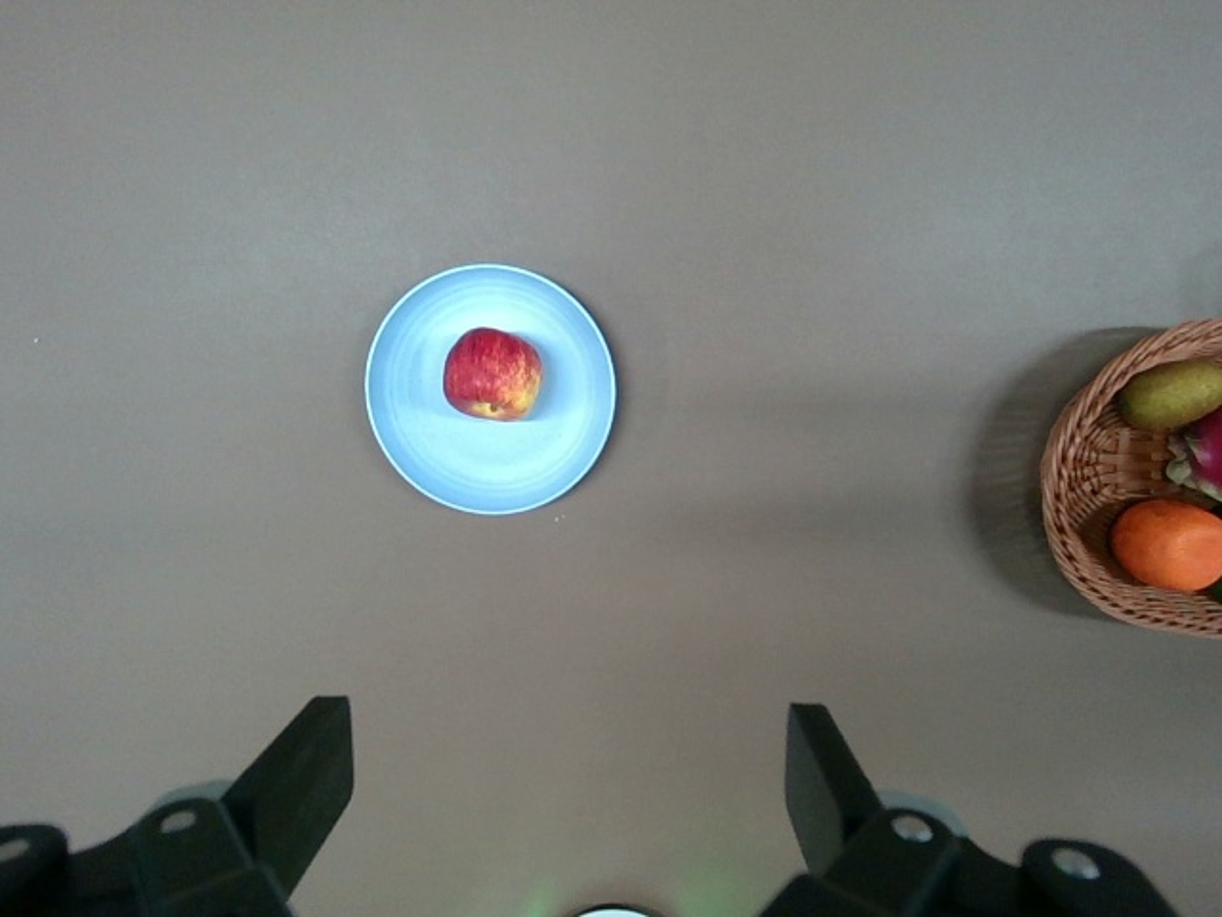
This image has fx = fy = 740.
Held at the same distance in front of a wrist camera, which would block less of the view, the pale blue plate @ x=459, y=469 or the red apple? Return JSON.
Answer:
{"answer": "the red apple"}
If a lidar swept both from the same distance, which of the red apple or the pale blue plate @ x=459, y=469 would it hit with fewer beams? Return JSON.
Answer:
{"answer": "the red apple"}
